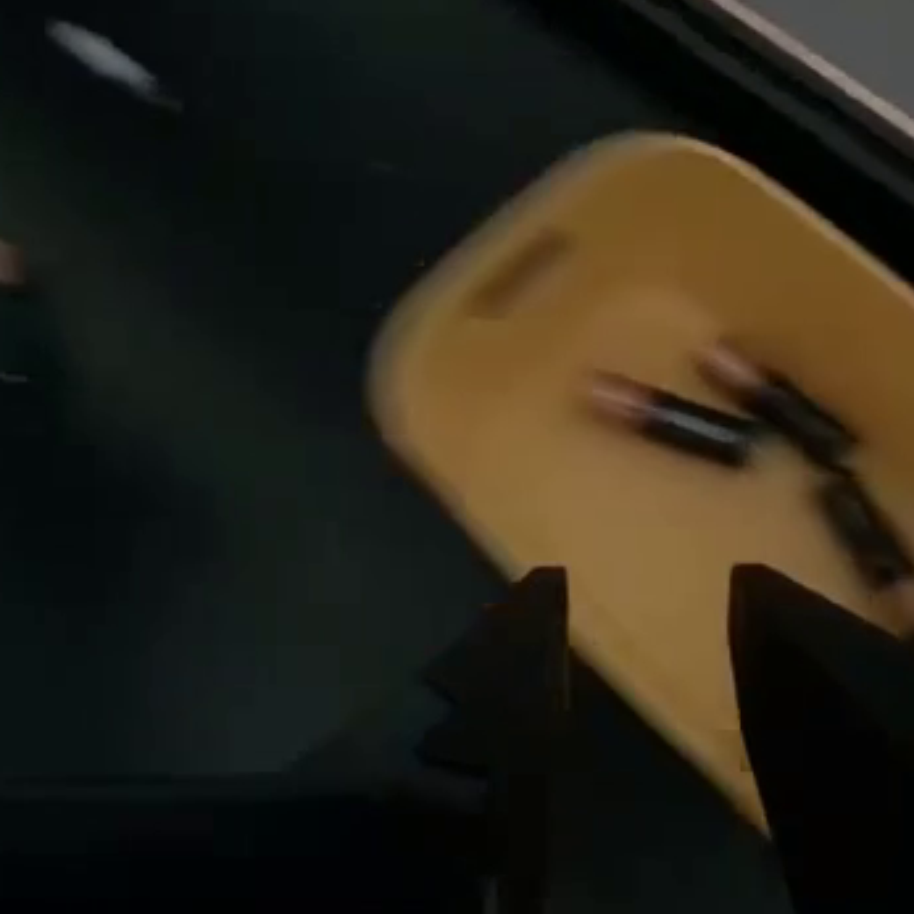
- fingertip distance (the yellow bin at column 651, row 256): 14.7 centimeters
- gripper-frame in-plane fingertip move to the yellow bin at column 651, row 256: right by 1.5 centimeters, up by 2.2 centimeters
